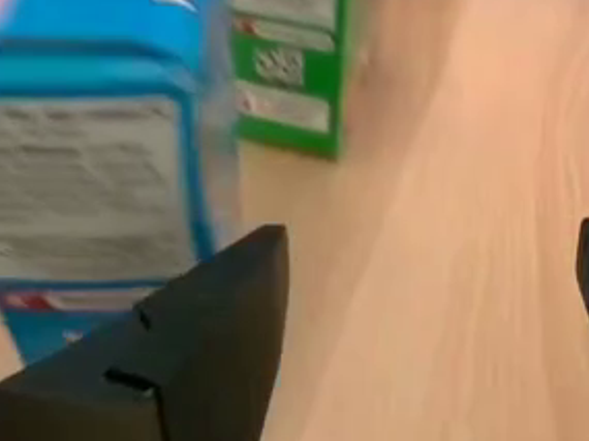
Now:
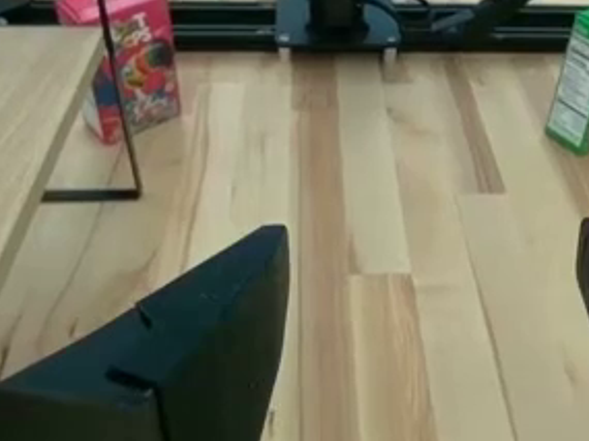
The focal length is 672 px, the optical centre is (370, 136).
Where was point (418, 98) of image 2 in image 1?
out of view
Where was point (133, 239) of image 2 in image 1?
hidden
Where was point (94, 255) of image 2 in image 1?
hidden
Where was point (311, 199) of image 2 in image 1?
out of view
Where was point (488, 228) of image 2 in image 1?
out of view
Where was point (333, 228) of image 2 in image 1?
out of view
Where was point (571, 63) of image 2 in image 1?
out of view
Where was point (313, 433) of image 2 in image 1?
out of view
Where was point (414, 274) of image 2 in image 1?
out of view
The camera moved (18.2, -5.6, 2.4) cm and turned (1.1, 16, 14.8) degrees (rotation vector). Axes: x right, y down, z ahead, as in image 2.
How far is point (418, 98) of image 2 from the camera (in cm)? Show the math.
Same point in image 1: out of view, so can't triangulate
Depth ≈ 64.9 cm
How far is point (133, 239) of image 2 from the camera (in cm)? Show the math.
Same point in image 1: hidden, so can't triangulate
Depth ≈ 48.5 cm
